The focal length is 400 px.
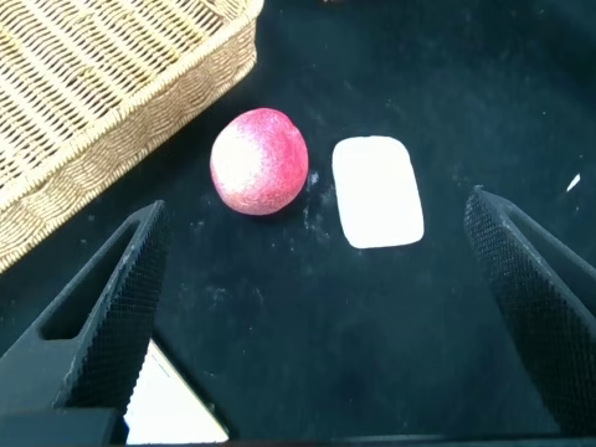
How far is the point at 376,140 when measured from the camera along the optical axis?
0.328 metres

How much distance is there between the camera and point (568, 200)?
352 millimetres

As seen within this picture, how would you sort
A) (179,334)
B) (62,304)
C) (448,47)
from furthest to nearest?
(448,47), (179,334), (62,304)

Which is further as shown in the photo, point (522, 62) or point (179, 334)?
point (522, 62)

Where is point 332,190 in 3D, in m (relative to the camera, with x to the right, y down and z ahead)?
(0.027, -0.026, 0.319)

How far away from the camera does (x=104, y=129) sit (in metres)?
0.238

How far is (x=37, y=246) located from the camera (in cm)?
27.7

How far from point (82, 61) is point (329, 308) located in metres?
0.272

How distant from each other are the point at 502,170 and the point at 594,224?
3.60 inches

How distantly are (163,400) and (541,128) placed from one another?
15.13 inches

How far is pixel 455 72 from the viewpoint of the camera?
0.367m

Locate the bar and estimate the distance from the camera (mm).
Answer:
[378, 190], 309 mm

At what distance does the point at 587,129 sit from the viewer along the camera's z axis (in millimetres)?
375

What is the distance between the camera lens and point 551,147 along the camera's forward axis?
1.193 feet

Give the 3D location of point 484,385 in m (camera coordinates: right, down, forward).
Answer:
(0.138, 0.119, 0.298)

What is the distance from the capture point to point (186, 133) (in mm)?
316

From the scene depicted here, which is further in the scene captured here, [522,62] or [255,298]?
[522,62]

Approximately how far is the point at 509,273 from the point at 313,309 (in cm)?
20.6
